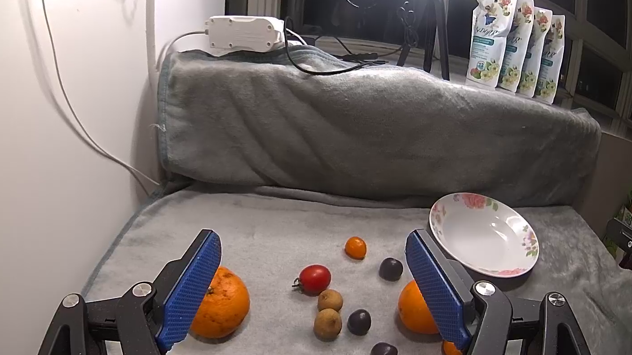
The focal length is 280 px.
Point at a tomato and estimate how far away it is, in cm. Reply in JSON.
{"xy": [316, 278], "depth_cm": 26.8}
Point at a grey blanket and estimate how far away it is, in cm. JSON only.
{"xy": [274, 228], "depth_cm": 36.0}
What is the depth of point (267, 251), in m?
0.324
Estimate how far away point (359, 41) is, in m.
1.075
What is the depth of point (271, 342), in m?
0.215
